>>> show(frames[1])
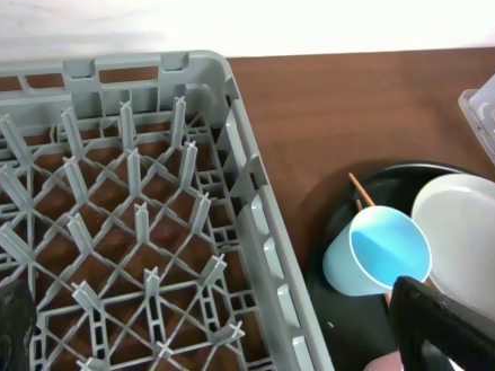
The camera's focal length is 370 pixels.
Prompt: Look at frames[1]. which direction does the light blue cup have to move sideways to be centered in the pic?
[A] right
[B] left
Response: B

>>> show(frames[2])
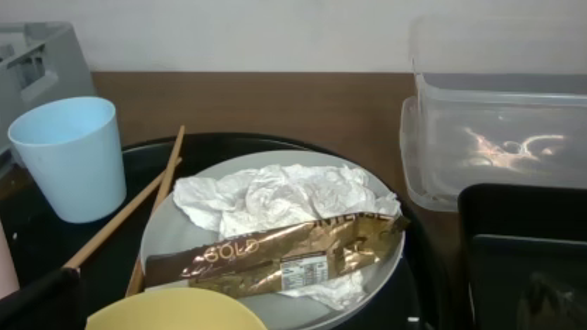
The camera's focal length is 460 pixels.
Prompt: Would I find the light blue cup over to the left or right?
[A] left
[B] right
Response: A

